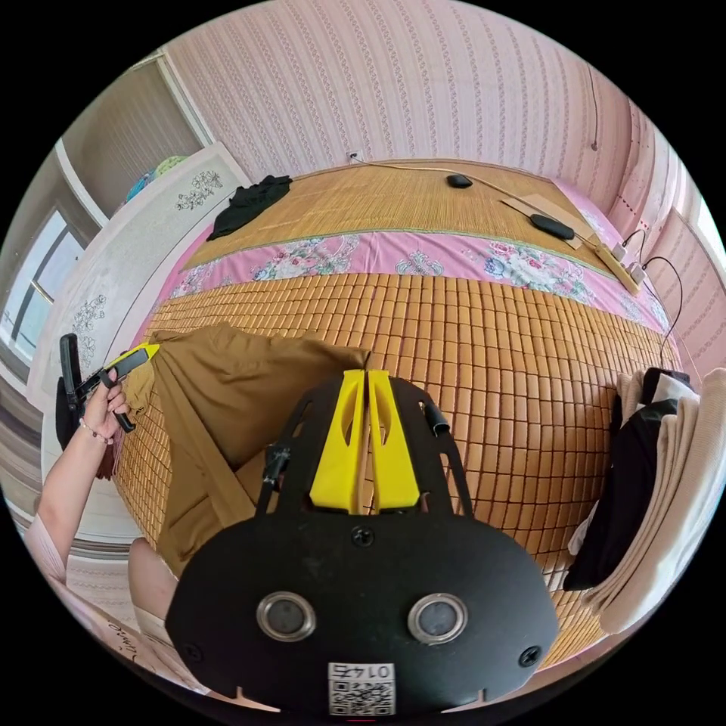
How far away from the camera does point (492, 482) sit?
0.718 ft

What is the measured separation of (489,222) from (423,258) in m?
0.255

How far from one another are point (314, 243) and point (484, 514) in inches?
26.29

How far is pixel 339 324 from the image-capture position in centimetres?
36.2

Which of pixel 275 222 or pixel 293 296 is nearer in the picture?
pixel 293 296

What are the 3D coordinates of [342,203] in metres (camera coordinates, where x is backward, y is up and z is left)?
(-0.584, 0.568, 0.072)

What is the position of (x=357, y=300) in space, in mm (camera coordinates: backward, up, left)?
(-375, 130, 13)

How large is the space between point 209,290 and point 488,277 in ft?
2.530

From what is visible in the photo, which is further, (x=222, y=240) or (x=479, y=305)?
(x=222, y=240)

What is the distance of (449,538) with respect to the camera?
42 mm

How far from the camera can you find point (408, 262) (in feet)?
1.304

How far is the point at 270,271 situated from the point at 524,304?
1.930ft

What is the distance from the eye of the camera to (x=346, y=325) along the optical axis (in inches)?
14.05

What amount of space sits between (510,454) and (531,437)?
3.9 centimetres

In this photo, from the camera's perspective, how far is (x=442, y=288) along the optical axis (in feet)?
1.146

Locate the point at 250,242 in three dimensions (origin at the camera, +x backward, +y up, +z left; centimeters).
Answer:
(-61.6, 46.6, 41.0)

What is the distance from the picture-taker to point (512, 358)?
0.908 feet

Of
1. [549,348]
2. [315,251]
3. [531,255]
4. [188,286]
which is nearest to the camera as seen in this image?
[549,348]

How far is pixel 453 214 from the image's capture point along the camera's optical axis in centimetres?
45.0

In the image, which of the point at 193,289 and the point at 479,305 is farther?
the point at 193,289

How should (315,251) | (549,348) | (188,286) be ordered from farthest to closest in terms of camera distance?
(188,286) > (315,251) > (549,348)

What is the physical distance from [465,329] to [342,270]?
281 mm

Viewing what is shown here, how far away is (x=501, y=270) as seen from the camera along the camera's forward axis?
34.5 cm
